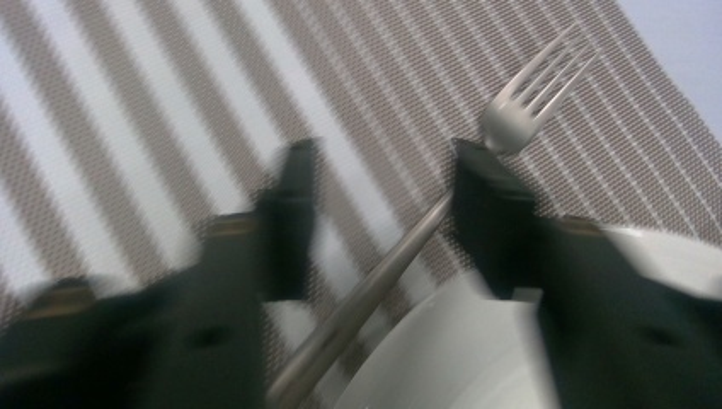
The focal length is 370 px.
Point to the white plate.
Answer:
(460, 358)

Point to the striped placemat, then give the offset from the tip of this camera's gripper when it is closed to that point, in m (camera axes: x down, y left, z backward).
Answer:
(171, 103), offset (-0.032, 0.073, -0.025)

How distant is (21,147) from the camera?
0.403 feet

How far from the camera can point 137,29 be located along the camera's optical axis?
0.445 ft

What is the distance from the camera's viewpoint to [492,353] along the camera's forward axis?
11.9 centimetres

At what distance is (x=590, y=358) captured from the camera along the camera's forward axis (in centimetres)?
5.9

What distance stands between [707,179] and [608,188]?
0.051 m

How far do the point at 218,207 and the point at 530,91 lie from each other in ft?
0.440

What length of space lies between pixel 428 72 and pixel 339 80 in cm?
3.7

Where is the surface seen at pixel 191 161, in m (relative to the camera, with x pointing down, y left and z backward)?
(-0.016, 0.060, -0.131)

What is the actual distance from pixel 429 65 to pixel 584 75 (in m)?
0.072

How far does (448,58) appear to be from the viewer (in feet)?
0.506

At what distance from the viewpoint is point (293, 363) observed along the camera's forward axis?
0.123 meters

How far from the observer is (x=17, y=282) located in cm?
11.6

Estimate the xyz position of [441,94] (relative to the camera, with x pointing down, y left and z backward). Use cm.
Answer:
(-4.5, -3.3, -15.1)

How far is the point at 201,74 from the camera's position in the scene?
137 mm

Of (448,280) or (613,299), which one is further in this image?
(448,280)

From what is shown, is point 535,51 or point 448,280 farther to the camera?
point 535,51

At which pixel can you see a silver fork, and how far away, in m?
(409,247), 0.137 m

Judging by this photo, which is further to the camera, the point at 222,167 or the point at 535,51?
the point at 535,51
